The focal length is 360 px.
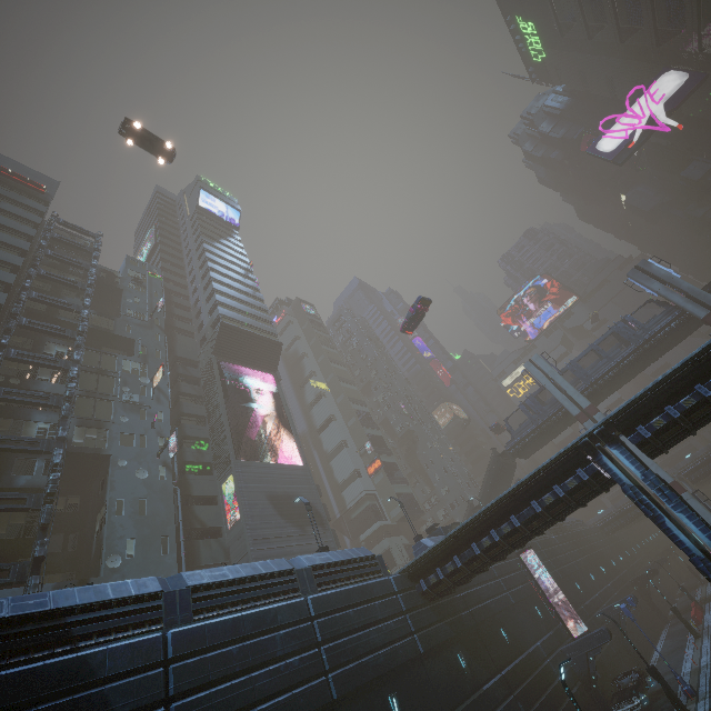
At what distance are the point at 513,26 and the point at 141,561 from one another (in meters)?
101

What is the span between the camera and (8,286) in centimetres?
2981

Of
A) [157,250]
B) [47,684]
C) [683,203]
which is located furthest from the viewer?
[683,203]

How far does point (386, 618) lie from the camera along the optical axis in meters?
17.8

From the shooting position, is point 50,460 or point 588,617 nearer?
point 50,460

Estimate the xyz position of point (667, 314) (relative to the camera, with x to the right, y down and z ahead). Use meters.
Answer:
(31.28, -4.07, 35.69)

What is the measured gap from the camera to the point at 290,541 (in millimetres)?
30859

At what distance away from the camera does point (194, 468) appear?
34.1 meters

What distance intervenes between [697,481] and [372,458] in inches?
1813

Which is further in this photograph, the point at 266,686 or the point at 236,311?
the point at 236,311

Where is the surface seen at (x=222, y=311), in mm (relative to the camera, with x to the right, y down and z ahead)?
(-17085, -5647, 45750)

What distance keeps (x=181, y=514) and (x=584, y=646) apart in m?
30.7

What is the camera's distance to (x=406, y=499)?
2281 inches

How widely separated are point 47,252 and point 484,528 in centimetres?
4701

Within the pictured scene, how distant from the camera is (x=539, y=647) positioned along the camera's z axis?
24.0m

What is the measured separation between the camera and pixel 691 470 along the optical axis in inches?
1944

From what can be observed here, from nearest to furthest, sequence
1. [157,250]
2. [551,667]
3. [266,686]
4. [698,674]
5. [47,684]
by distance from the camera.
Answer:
1. [47,684]
2. [266,686]
3. [551,667]
4. [698,674]
5. [157,250]

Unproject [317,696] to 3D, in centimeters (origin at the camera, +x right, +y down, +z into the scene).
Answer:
(-143, 1271, 1327)

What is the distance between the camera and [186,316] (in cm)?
5047

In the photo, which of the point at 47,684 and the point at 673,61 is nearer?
the point at 47,684

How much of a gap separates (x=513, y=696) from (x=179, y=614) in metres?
19.0

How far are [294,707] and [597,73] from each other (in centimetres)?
9255

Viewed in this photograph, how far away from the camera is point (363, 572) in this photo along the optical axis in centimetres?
1952
